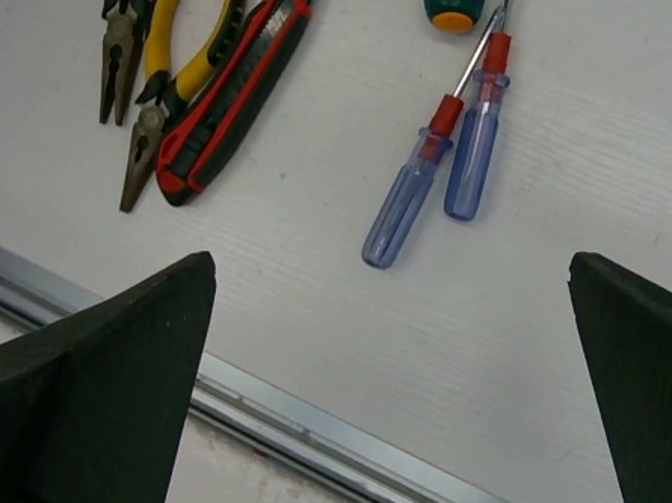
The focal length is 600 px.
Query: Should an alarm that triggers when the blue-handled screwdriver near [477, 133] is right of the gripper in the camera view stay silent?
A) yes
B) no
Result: B)
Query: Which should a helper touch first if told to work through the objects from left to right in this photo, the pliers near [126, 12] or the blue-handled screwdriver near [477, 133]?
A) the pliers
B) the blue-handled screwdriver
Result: A)
